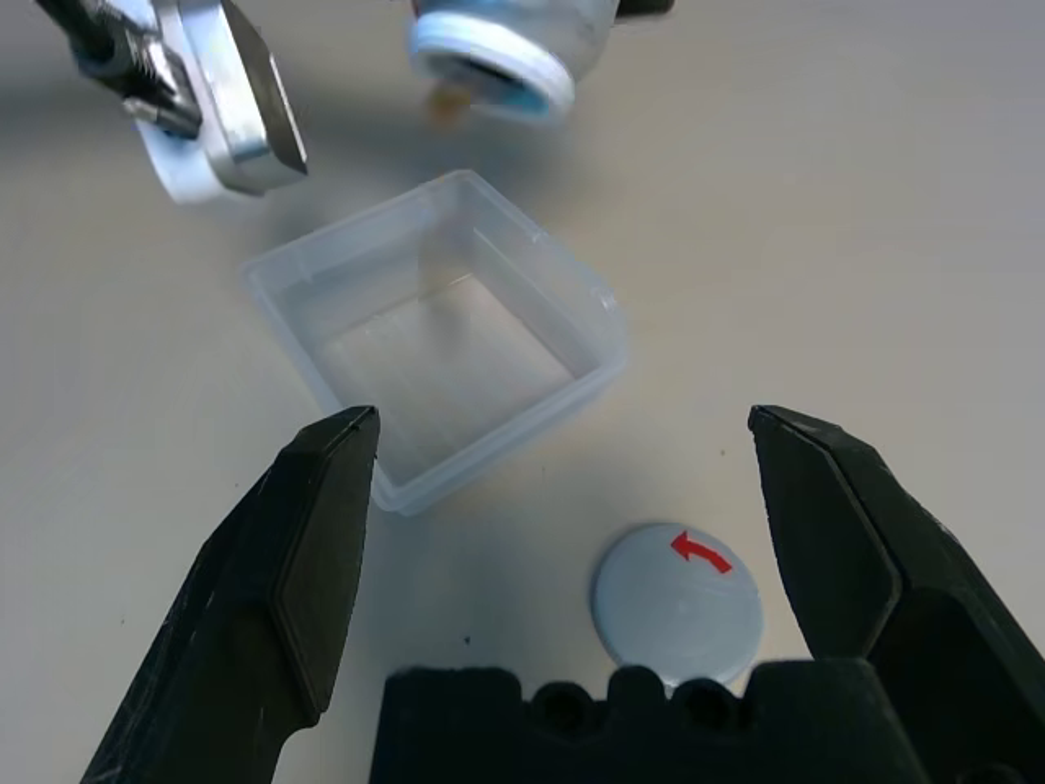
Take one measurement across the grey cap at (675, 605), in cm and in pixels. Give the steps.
Actual span ≈ 5.5 cm
Edge pixels: (590, 605), (761, 605)
Apparent span = 761 − 590 = 171 px
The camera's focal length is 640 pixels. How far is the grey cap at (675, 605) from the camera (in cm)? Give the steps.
Depth = focal length × actual span / apparent span = 640 × 5.5 / 171 = 20.6 cm
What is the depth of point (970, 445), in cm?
24.5
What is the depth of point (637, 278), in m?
0.30
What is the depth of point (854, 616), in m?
0.08
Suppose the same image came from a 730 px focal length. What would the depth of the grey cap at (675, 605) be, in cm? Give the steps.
Depth = focal length × actual span / apparent span = 730 × 5.5 / 171 = 23.5 cm
